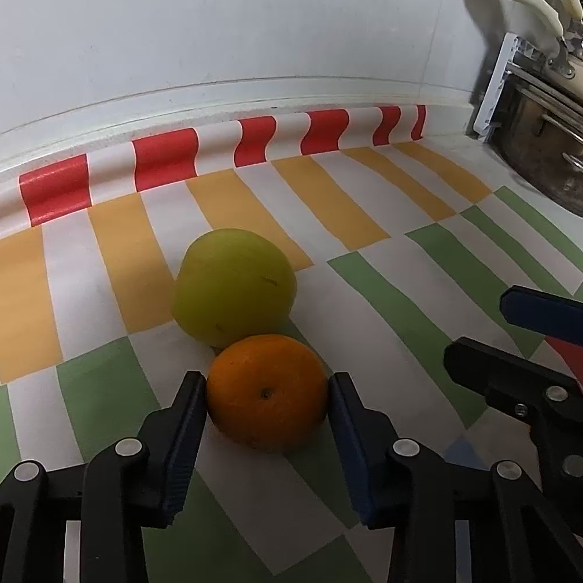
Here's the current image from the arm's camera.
farther item, the orange vs the striped cloth = the striped cloth
Euclidean the larger yellow-green fruit near (x=233, y=297)–the striped cloth near (x=109, y=268) = 8.9 centimetres
the orange span across = 3.9 centimetres
